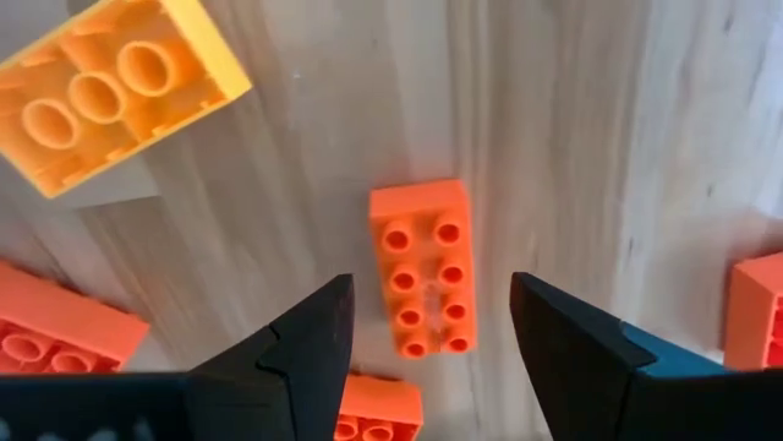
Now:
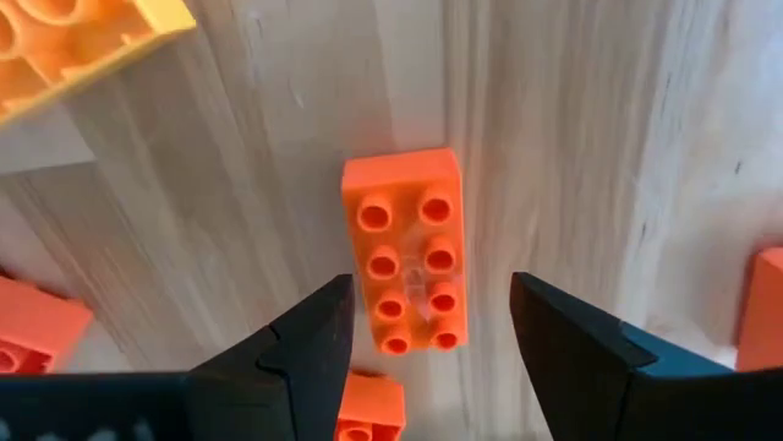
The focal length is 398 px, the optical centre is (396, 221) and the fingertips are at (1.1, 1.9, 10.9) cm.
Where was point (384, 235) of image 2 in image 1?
[405, 255]
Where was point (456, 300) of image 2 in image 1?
[467, 309]
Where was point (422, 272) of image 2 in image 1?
[437, 286]
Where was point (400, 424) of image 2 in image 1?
[418, 423]
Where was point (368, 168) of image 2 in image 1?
[390, 198]
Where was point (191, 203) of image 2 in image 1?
[238, 230]
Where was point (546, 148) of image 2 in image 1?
[541, 178]
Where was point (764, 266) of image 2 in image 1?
[740, 277]
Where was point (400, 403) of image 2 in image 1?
[418, 403]
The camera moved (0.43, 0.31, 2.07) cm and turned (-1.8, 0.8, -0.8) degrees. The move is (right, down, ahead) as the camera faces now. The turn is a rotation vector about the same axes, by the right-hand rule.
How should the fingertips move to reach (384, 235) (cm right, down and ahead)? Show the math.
In image 1: (405, 255)
Lens distortion: small
With the camera's turn undone = (405, 255) rotated by (1.8, -0.8, 0.8) degrees = (399, 243)
Shift in x = 399 - 384 = 15 px
Pixels from centre = 399 - 396 = 3 px
Depth = (focal length * move right - pixels from centre * move ahead) / shift = (398 * 0.43 - 3 * 2.07) / 15 = (171.14 - 6.21) / 15 = 164.93 / 15 = 11.0 cm
Right of the camera = (x - centre x) * depth / focal length = (384 - 396) * 11.0 / 398 = -0.3 cm
Down from the camera = (y - centre y) * depth / focal length = (235 - 221) * 11.0 / 398 = 0.4 cm
Offset = (right, down, depth) - fingertips = (-0.3, 0.4, 11.0) - (1.1, 1.9, 10.9) = (-1.4, -1.5, 0.1) cm
Between the fingers? maybe
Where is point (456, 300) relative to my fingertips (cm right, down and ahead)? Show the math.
In image 1: (467, 309)
Lens distortion: small
With the camera's turn undone = (467, 309) rotated by (1.8, -0.8, 0.8) degrees = (460, 297)
Shift in x = 460 - 456 = 4 px, too small to triangulate
Estimated depth: about 11.9 cm
Right of the camera = (x - centre x) * depth / focal length = (456 - 396) * 11.9 / 398 = 1.8 cm
Down from the camera = (y - centre y) * depth / focal length = (300 - 221) * 11.9 / 398 = 2.4 cm
Offset = (right, down, depth) - fingertips = (1.8, 2.4, 11.9) - (1.1, 1.9, 10.9) = (0.7, 0.5, 1.0) cm
Between the fingers? maybe
